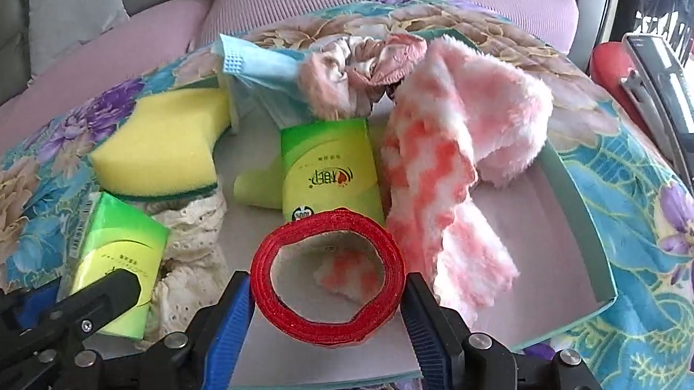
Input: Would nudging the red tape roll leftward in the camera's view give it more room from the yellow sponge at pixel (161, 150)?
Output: No.
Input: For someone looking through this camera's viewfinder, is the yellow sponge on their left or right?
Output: Left.
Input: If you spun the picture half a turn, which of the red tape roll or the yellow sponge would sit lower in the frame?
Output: The yellow sponge.
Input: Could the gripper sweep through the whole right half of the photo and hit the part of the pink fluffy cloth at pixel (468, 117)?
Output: Yes.
